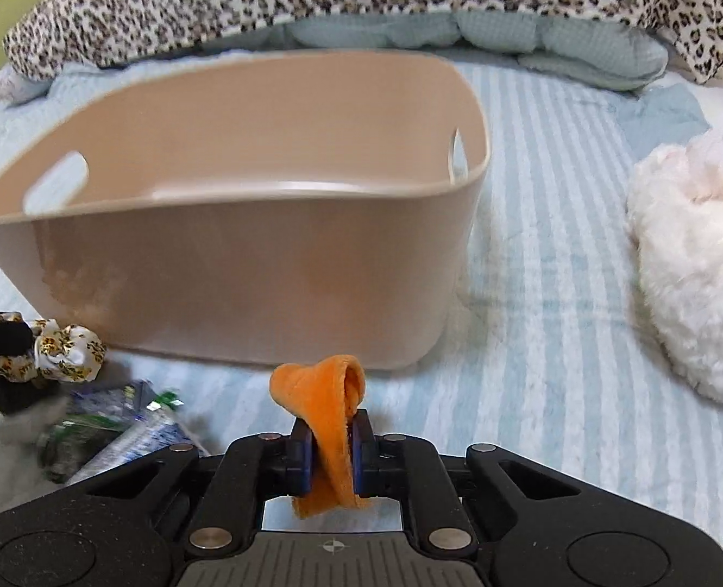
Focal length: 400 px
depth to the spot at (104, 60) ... 64.3 cm.
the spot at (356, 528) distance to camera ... 16.0 cm.
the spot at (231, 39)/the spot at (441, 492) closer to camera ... The spot at (441, 492).
